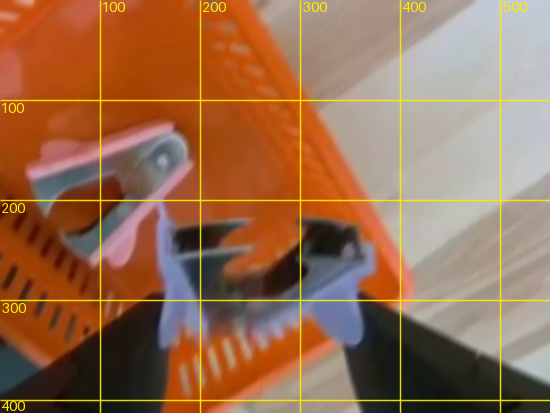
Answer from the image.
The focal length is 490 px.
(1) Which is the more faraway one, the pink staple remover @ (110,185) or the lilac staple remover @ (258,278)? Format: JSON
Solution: {"estimate": "pink staple remover"}
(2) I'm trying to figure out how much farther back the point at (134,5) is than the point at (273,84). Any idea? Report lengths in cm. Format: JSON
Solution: {"estimate_cm": 3.1}
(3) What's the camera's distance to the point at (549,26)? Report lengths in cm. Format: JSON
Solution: {"estimate_cm": 20.3}
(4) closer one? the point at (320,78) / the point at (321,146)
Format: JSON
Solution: {"estimate": "point at (321,146)"}
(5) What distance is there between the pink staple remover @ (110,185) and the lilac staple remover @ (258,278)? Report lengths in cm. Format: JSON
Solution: {"estimate_cm": 10.8}
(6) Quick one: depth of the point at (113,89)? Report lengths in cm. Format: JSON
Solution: {"estimate_cm": 16.9}
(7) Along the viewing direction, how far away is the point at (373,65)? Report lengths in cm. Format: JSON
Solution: {"estimate_cm": 19.2}
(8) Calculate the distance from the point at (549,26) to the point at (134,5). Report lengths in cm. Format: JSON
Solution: {"estimate_cm": 15.8}
